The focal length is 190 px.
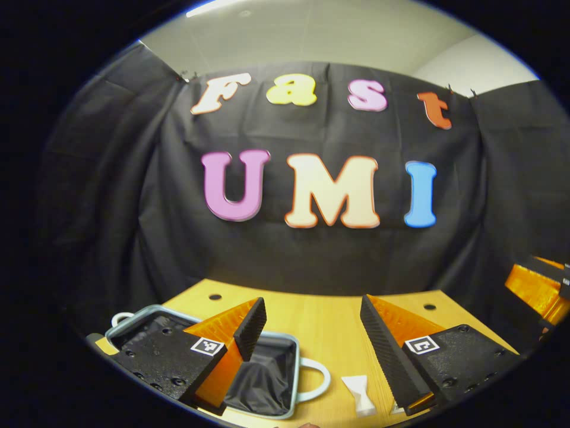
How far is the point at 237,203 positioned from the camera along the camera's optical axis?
749 millimetres

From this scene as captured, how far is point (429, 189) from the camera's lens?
0.59 meters

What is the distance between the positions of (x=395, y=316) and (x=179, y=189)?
3.064 feet

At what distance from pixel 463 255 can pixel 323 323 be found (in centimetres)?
67.4

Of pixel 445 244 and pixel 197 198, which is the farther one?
pixel 197 198

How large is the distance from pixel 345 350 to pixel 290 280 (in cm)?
41.2

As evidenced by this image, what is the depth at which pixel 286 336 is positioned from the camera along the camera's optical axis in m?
0.37

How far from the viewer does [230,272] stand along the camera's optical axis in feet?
2.63

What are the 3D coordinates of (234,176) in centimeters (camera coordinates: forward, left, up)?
(74.1, 20.9, 17.2)

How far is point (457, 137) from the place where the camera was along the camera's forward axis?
1.801ft

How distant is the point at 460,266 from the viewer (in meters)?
0.53

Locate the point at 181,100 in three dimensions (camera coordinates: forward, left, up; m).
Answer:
(0.767, 0.615, 0.711)

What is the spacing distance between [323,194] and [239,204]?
333 mm

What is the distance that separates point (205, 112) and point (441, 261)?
1.34 metres

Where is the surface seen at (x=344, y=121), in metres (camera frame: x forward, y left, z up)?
(0.644, -0.223, 0.419)

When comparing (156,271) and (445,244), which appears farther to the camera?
(156,271)

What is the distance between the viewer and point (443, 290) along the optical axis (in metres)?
0.56

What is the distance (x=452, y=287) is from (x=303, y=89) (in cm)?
120.0

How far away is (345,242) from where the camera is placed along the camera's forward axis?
67.5 centimetres

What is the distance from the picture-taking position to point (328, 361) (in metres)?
0.32
